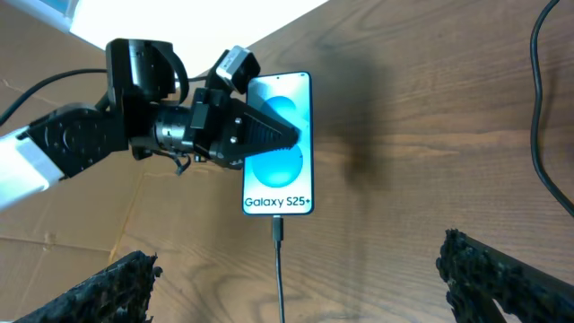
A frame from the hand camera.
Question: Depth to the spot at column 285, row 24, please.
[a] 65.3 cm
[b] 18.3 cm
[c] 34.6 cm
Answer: [a]

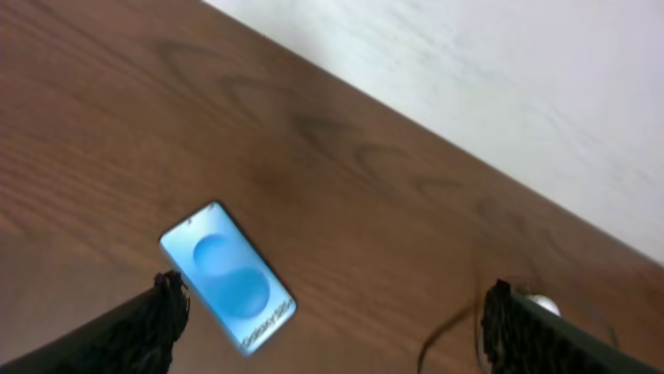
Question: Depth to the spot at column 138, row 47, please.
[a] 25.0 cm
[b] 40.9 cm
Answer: [b]

